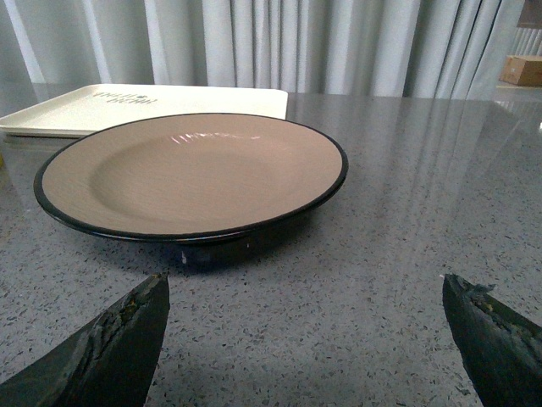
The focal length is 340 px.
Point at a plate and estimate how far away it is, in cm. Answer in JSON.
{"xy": [206, 177], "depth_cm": 28.5}
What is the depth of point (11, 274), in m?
0.21
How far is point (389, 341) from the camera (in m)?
0.17
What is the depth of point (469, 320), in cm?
8.8
